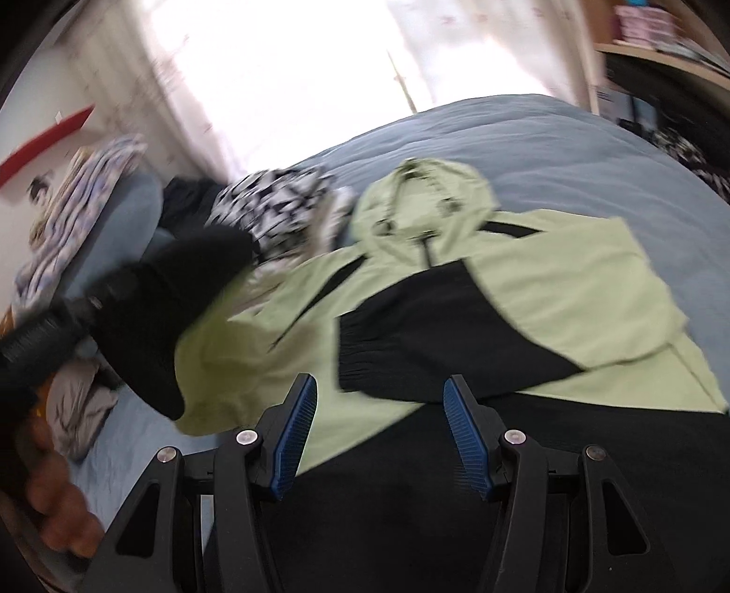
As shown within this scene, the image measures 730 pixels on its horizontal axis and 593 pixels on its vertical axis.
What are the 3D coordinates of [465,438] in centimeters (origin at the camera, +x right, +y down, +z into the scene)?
(3.3, 4.6, 8.3)

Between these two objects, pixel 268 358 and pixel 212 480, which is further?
pixel 268 358

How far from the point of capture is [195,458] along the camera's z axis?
67mm

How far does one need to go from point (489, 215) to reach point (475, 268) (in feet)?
0.433

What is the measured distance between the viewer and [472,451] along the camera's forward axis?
75mm

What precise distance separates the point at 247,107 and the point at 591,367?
186.7cm

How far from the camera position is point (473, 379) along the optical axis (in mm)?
271

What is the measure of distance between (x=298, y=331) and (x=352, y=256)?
0.162m

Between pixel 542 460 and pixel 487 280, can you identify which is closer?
pixel 542 460

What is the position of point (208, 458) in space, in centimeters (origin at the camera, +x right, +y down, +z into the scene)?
(-4.8, 4.8, 6.8)

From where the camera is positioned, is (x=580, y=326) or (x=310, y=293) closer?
(x=580, y=326)

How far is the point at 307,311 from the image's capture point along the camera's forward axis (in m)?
0.459

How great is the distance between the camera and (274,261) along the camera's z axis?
551mm

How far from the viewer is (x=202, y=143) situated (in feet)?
4.747

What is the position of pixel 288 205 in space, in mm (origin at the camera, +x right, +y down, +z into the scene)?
(-165, -197, 592)

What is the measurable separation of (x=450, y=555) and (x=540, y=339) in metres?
0.228

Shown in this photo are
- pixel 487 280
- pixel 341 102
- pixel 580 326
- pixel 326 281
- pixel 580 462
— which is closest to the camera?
pixel 580 462

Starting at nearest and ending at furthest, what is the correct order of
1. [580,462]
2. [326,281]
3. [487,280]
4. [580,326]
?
1. [580,462]
2. [580,326]
3. [487,280]
4. [326,281]

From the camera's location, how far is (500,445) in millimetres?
70

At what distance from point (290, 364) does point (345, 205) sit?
0.398 m

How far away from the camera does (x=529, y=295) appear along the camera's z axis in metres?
0.304

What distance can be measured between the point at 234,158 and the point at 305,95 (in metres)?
0.612

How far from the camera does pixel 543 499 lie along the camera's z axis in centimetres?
4.7
